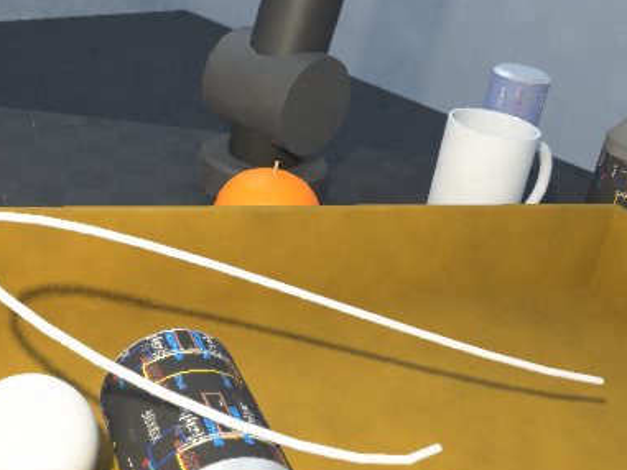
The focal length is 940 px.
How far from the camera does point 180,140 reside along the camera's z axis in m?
0.943

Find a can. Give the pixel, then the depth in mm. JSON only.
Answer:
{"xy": [199, 464], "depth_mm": 397}

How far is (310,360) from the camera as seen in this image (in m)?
0.616

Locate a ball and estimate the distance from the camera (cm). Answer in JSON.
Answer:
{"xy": [27, 446], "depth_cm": 41.1}

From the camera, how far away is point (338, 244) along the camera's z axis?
2.218ft

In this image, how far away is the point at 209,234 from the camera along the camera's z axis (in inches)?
24.85

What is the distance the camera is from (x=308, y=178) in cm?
81.9
